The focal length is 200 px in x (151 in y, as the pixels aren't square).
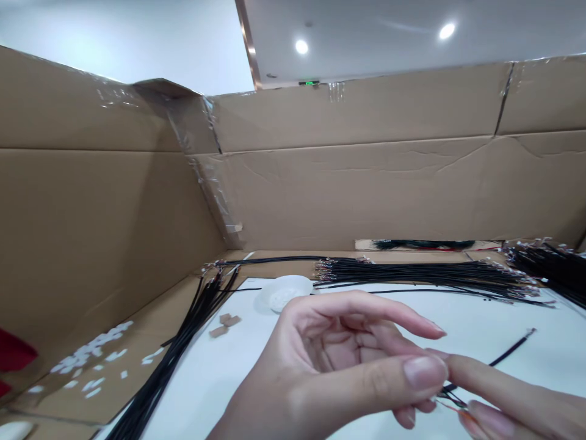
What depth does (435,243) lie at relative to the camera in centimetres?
61.1

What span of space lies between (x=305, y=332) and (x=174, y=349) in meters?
0.415

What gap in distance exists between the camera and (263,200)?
2.195 feet

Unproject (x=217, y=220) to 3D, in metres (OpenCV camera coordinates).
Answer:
(-0.263, 0.000, 0.804)

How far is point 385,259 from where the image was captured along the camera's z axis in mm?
577

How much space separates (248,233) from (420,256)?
23.53 inches

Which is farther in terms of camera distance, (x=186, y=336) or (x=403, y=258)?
(x=403, y=258)

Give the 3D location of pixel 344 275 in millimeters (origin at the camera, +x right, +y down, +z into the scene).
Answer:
(140, 203, 522)

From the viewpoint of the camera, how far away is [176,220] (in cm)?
64.6

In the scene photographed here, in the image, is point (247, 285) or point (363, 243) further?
point (363, 243)

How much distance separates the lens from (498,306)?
33.2cm

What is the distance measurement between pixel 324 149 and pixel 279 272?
18.84 inches

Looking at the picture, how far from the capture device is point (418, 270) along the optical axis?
1.565 feet

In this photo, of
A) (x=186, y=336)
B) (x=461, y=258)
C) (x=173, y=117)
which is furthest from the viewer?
(x=173, y=117)

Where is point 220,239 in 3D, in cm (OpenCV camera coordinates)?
(-26.0, 9.6, 82.0)

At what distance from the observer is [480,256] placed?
50.0 centimetres

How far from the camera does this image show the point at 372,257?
0.600 meters

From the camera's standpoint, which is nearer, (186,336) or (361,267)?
(186,336)

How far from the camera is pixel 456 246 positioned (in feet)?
1.910

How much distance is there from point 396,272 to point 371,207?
0.257 m

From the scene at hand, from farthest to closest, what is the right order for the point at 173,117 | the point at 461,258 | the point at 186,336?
the point at 173,117 > the point at 461,258 > the point at 186,336

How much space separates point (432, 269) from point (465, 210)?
0.250 meters

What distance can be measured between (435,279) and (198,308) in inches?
22.72
